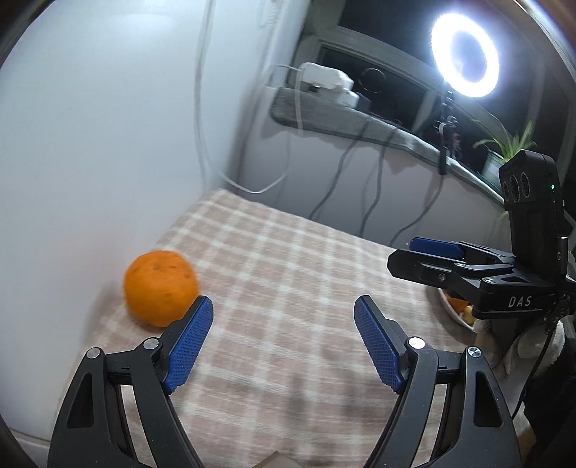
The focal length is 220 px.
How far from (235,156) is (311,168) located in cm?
17.7

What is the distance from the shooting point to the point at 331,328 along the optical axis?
0.730 feet

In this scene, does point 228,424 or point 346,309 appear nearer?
point 228,424

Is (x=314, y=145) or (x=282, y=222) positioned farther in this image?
(x=314, y=145)

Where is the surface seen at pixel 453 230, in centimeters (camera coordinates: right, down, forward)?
(49.3, -2.6, 50.6)

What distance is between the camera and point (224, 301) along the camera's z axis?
0.22 metres

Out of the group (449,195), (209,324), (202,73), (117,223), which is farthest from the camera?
(449,195)

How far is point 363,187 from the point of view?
1.641 ft

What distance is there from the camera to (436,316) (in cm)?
26.6

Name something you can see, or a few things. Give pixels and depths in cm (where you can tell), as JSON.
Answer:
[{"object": "white wall", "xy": [90, 144]}, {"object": "potted plant", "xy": [504, 151]}, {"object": "lone orange mandarin", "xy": [160, 288], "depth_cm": 15.3}, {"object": "ring light", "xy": [464, 59]}, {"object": "plate", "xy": [454, 314], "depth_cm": 23.2}]

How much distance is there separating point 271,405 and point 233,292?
124mm

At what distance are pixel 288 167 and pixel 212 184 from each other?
198 mm

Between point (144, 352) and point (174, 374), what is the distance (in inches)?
0.55

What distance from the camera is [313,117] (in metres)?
0.42

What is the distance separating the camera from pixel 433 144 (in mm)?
415

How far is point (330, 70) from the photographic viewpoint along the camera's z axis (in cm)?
36.0

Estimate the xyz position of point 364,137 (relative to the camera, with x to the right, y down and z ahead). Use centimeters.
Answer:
(17.5, -22.0, 42.2)

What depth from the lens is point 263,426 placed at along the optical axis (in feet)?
0.42
